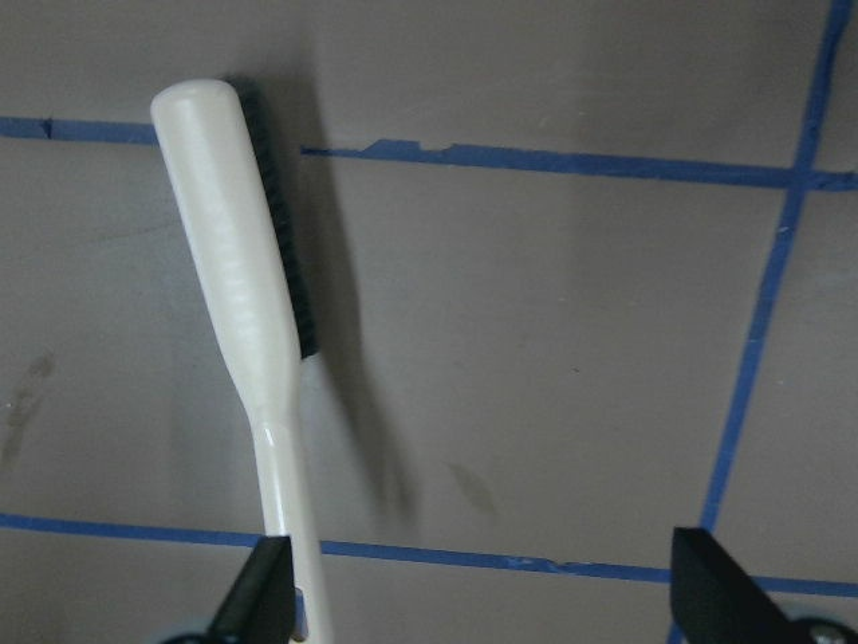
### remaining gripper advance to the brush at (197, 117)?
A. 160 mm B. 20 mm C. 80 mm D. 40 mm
A

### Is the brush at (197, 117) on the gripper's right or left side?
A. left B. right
A

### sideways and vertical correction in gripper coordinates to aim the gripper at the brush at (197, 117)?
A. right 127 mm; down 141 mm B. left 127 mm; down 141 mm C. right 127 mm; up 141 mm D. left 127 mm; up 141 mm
D

